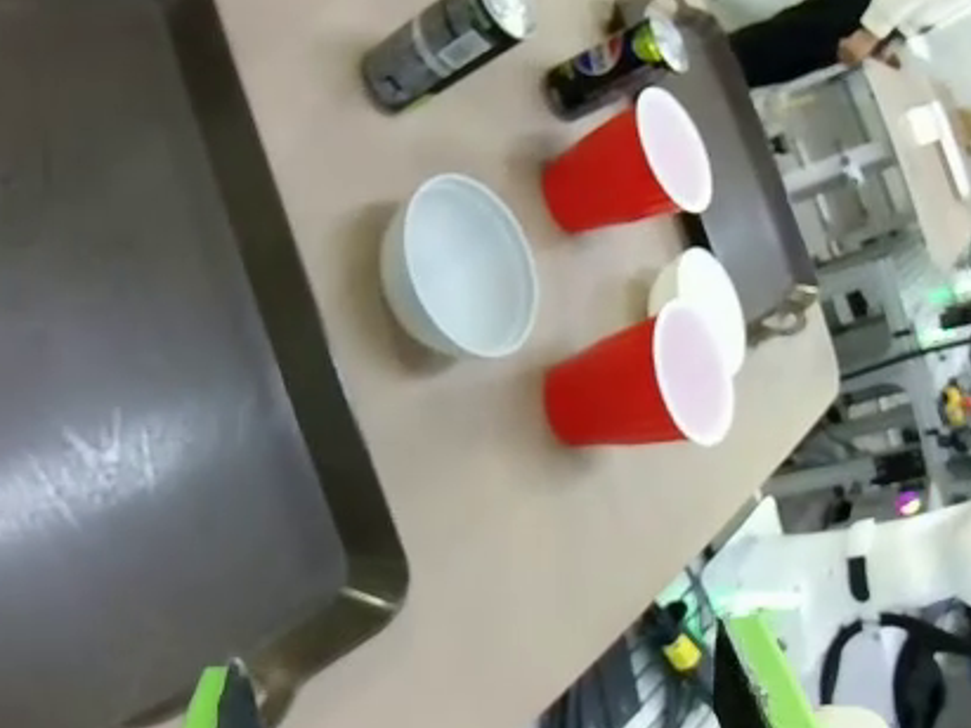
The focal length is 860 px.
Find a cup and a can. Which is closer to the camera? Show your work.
Cup: pixel (643, 164), depth ≈ 57.5 cm
Can: pixel (480, 20), depth ≈ 50.1 cm
Depths: 50.1 < 57.5
Closer: can
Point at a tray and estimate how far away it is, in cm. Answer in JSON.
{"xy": [64, 476], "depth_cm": 36.5}
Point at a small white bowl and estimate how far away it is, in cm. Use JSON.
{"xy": [459, 268], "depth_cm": 56.3}
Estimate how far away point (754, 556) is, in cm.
110.4
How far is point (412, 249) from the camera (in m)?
0.534
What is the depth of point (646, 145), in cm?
57.2
